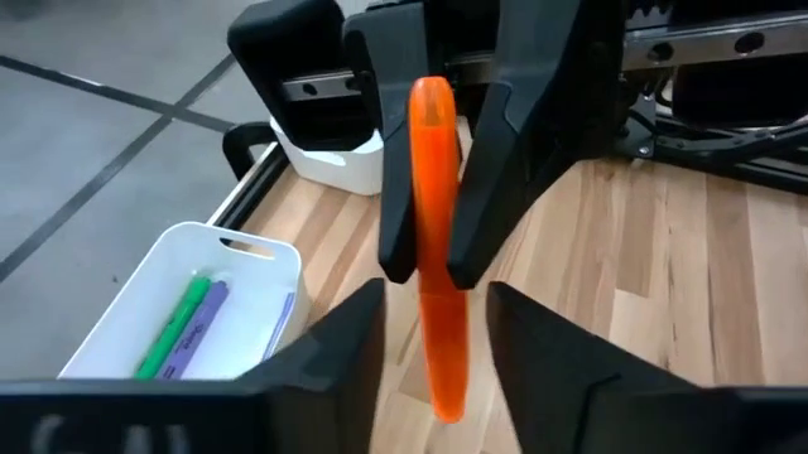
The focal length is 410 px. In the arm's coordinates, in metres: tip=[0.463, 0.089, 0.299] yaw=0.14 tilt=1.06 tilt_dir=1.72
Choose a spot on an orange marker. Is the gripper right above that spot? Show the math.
Orange marker: pixel (434, 240)
Spot straight below the gripper: (444, 301)
Error right in the image ≈ -0.004 m
Error up in the image ≈ 0.003 m
Image right, in the arm's axes = (cos(yaw), sin(yaw)) = (cos(0.14), sin(0.14)) = (0.990, 0.140)
Image up, in the arm's axes = (-sin(yaw), cos(yaw)) = (-0.140, 0.990)
Move = error right * image right + error up * image up = -0.004 * (0.990, 0.140) + 0.003 * (-0.140, 0.990) = (-0.004, 0.002) m
Target = tip + move = (0.463, 0.089) + (-0.004, 0.002) = (0.459, 0.091) m
Length of the move = sqrt((-0.004)^2 + 0.002^2) = 0.004 m
Lined up (within 0.02 m)? 0.004 < 0.02, so yes
